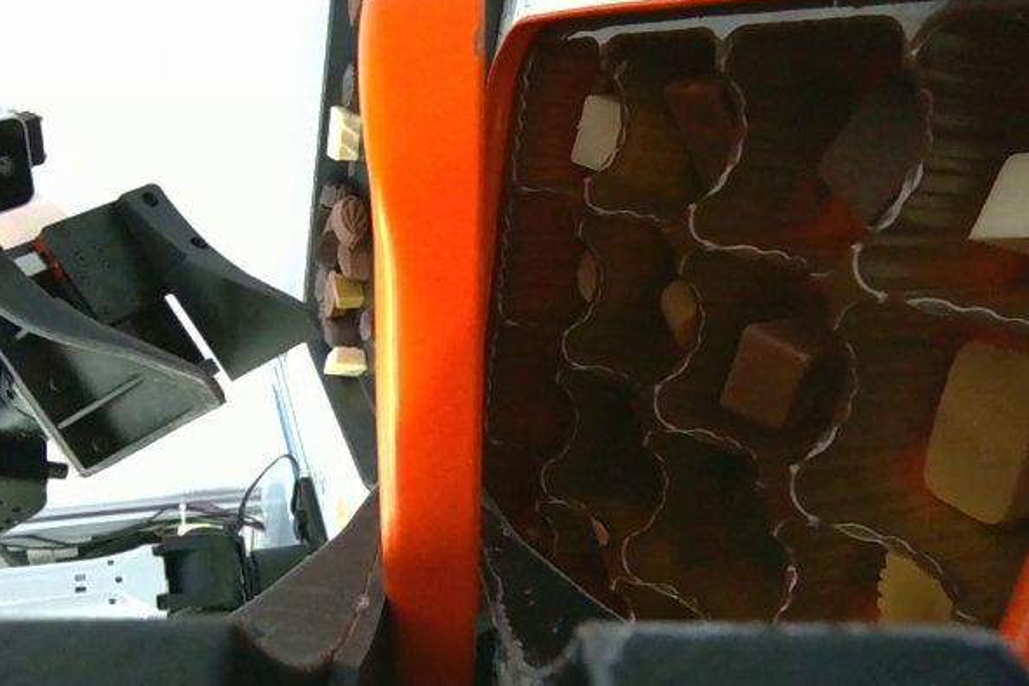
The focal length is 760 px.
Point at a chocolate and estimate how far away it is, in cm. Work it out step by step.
Pixel: (786, 373)
Edges: (768, 429), (804, 318)
Span in the image = √((804 - 768)² + (429 - 318)²) = 117 px
True span ≈ 2.7 cm
Depth = focal length · true span / span in the image = 760 · 2.7 / 117 = 17.5 cm
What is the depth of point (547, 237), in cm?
24.5
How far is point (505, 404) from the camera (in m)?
0.263
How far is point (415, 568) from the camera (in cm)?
8.1
